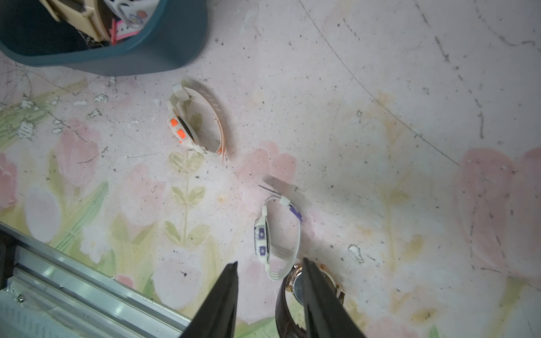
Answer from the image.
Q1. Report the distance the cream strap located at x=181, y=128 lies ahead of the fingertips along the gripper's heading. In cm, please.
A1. approx. 8.9 cm

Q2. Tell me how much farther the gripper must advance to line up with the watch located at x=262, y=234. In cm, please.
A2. approx. 5.1 cm

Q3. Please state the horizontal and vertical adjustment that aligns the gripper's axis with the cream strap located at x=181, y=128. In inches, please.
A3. 2.8 in left; 1.7 in up

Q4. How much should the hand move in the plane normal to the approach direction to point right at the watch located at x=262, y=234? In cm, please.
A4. 0.5 cm left; 2.7 cm down

